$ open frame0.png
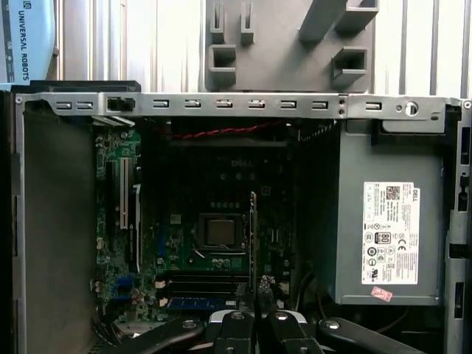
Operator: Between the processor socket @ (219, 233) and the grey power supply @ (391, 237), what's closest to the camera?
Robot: The grey power supply.
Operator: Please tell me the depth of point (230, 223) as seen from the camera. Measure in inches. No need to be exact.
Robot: 14 inches.
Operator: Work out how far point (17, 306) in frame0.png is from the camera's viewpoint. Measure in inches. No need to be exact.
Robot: 8 inches.
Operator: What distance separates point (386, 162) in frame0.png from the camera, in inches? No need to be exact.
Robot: 9 inches.
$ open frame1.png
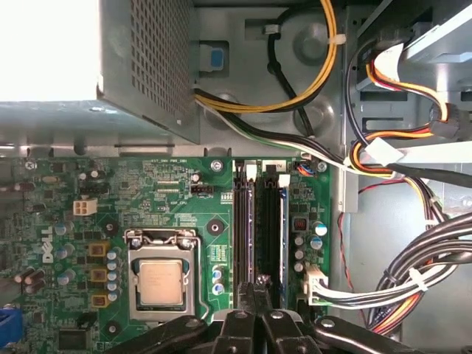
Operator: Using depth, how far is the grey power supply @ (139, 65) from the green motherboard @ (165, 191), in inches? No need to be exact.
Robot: 5 inches.
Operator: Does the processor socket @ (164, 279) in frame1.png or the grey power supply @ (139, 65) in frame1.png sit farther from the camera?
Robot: The processor socket.
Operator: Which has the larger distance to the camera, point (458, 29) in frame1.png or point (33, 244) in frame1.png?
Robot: Point (33, 244) in frame1.png.
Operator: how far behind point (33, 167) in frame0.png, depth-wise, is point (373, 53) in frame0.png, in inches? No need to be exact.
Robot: 4 inches.
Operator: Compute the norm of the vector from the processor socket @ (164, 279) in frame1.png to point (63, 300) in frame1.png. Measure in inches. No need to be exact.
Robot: 3 inches.
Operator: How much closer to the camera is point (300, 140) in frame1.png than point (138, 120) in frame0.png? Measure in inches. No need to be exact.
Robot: 4 inches.
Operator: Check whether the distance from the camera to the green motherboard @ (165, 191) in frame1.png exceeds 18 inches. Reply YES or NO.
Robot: NO.
